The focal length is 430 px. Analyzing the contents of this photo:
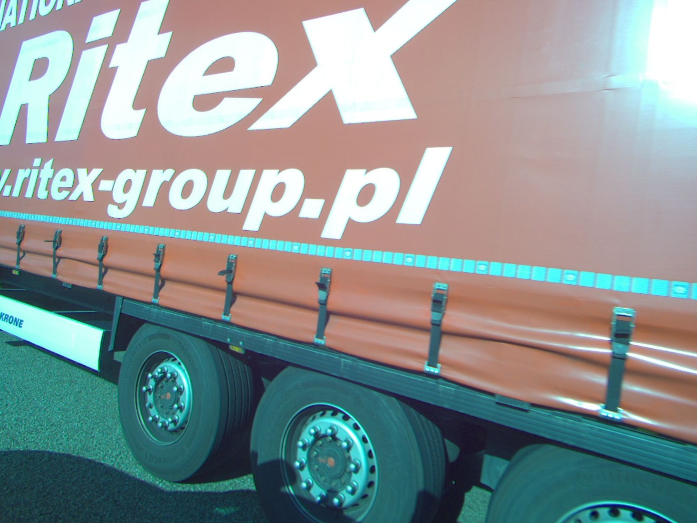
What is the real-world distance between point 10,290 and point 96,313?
2433 millimetres

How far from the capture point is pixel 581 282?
1883 millimetres

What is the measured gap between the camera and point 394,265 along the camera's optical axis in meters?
1.96

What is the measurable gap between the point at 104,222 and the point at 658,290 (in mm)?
3386

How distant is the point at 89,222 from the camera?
128 inches

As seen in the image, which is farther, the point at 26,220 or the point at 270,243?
the point at 26,220

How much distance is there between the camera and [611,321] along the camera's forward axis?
4.87 feet

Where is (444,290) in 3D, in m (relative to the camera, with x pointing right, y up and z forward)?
(0.50, -0.15, 2.26)

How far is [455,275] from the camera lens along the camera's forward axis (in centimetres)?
189

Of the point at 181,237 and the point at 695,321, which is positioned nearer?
the point at 695,321

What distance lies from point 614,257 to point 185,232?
2.33 metres

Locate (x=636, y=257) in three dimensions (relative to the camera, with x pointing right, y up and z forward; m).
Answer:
(1.16, 0.02, 1.73)

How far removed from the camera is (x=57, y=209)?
352cm

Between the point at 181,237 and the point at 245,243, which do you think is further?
the point at 181,237

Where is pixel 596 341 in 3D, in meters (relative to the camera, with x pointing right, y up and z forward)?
(0.86, -0.27, 1.49)

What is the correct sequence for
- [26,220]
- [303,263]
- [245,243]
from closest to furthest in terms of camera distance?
1. [245,243]
2. [303,263]
3. [26,220]

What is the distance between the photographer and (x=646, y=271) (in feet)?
5.58

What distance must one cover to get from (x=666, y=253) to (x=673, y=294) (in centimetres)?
22

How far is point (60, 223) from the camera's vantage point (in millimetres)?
3541

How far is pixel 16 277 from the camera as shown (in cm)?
512

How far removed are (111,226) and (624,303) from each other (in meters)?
3.51

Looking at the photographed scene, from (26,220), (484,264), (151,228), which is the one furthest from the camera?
(26,220)

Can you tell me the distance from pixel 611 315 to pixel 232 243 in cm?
190
